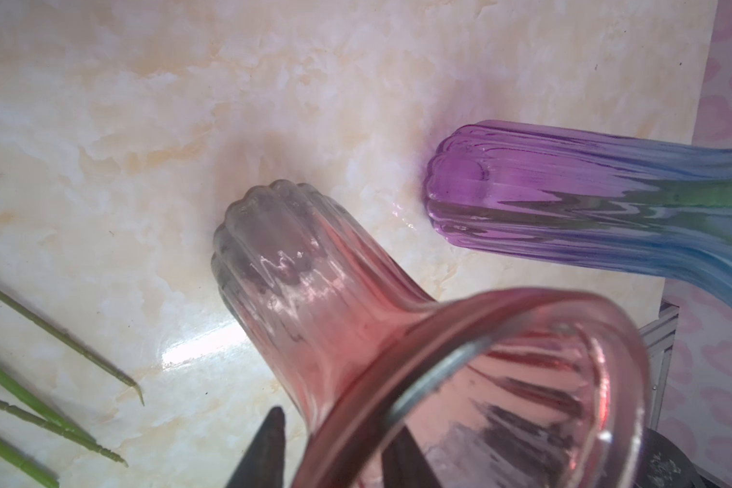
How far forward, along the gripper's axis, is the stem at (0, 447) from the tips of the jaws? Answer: 7.8 cm
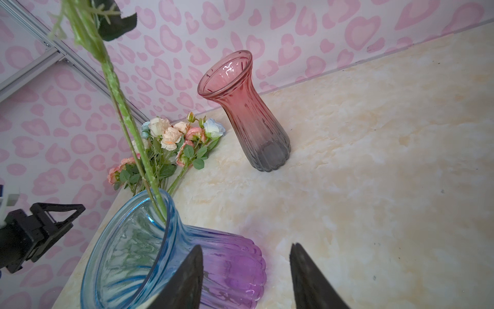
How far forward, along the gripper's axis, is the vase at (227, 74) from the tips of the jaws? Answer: 27.1 cm
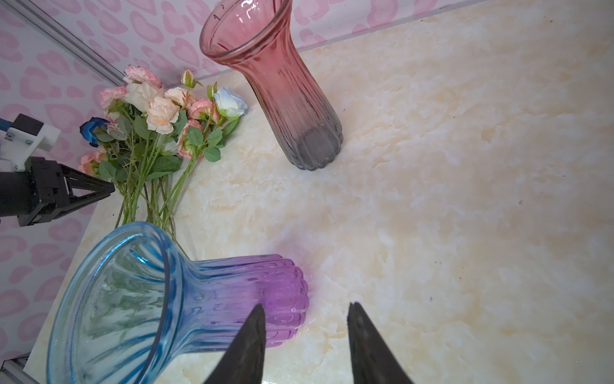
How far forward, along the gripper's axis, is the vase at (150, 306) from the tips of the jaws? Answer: 5.3 cm
